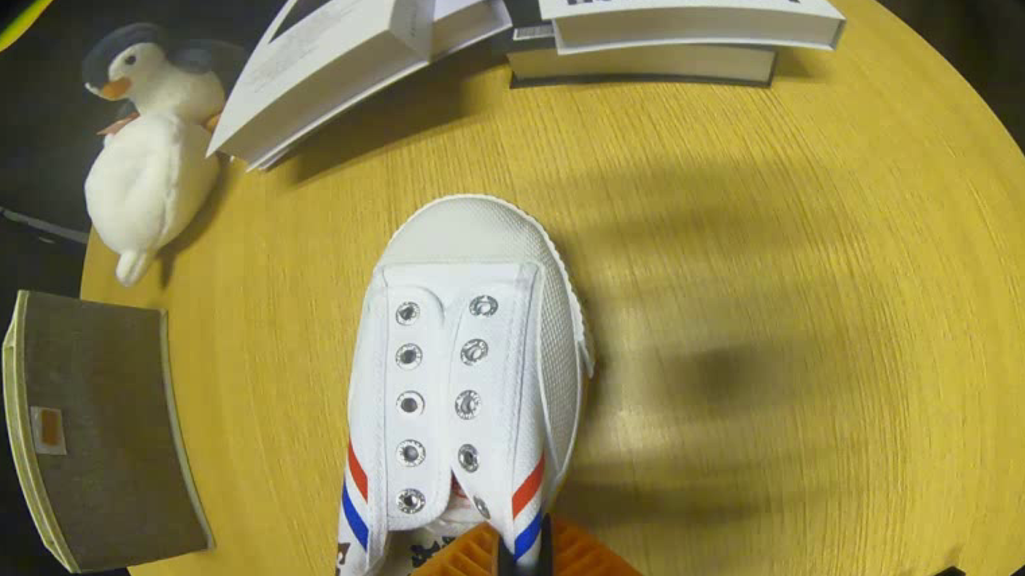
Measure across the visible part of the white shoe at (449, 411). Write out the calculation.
Actual size ≈ 7.7 cm
Opposite edges: (347, 402), (578, 423)
Apparent size = √((578 − 347)² + (423 − 402)²) = 232 px
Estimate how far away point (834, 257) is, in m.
0.173
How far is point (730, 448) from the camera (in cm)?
18.8
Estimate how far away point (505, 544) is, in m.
0.119
